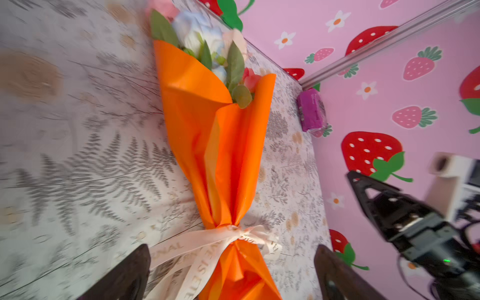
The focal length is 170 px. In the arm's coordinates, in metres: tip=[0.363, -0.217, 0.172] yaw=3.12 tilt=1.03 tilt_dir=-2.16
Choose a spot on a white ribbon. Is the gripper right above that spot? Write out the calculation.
White ribbon: pixel (200, 246)
Where the gripper would land: (142, 237)
Offset right in the picture ≈ 0.050 m
Offset up in the picture ≈ -0.010 m
Picture right, in the arm's axes = (cos(yaw), sin(yaw)) = (cos(3.12), sin(3.12)) = (-1.000, 0.022)
Picture up, in the arm's axes = (-sin(yaw), cos(yaw)) = (-0.022, -1.000)
Move = offset right · picture right + offset up · picture up = 0.050 · (-1.000, 0.022) + (-0.010) · (-0.022, -1.000) = (-0.050, 0.011) m
Target = tip + move = (0.363, -0.217) + (-0.050, 0.011) = (0.313, -0.206) m
Length of the move = √((-0.050)² + 0.011²) = 0.051 m
Lined up (within 0.02 m)? 0.051 ≥ 0.02, so no
